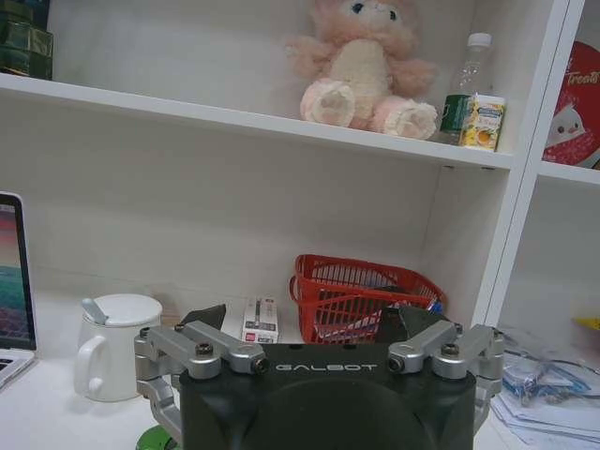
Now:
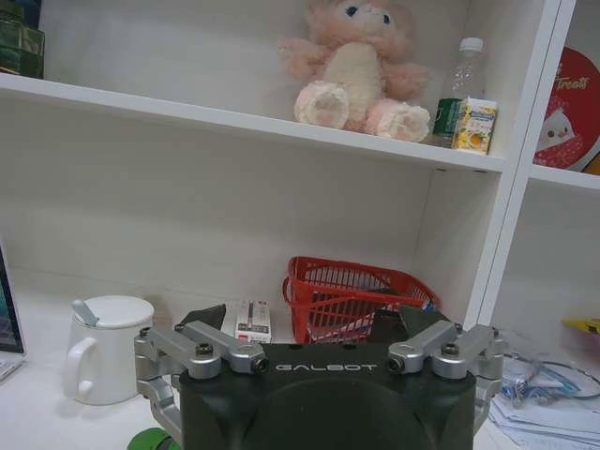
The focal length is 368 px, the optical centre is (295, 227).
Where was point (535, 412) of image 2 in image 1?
[544, 410]
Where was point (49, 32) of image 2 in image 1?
[58, 33]
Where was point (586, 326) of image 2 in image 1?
[596, 324]
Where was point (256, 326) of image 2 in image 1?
[263, 324]
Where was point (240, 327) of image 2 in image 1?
[247, 325]
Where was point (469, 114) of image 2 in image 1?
[476, 111]
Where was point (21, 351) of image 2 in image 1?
[33, 348]
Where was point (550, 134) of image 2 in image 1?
[560, 130]
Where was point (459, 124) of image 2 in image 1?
[467, 120]
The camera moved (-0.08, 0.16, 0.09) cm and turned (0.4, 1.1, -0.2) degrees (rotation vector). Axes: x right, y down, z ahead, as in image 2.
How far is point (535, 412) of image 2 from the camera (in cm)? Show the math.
Same point in image 1: (544, 410)
Lens distortion: small
Corrected for the turn = (544, 410) rotated by (-0.4, -1.1, 0.2) degrees = (534, 412)
Parallax in x = 534 − 535 = -1 px, too small to triangulate
Depth ≈ 50.0 cm
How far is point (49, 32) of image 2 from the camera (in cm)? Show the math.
Same point in image 1: (58, 33)
Lens distortion: small
Corrected for the turn = (58, 33) rotated by (-0.4, -1.1, 0.2) degrees = (49, 33)
Parallax in y = 33 − 32 = 1 px, too small to triangulate
Depth ≈ 66.4 cm
